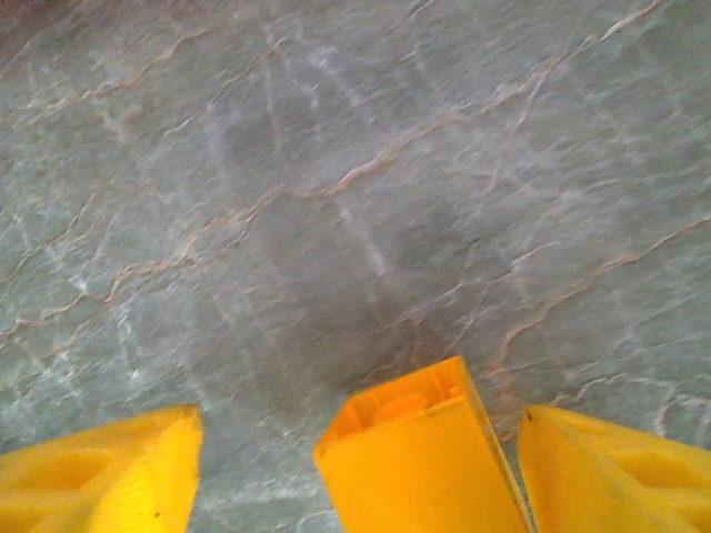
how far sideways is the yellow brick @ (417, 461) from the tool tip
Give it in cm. right 1.0 centimeters
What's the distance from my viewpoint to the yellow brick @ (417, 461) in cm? about 8.0 centimeters
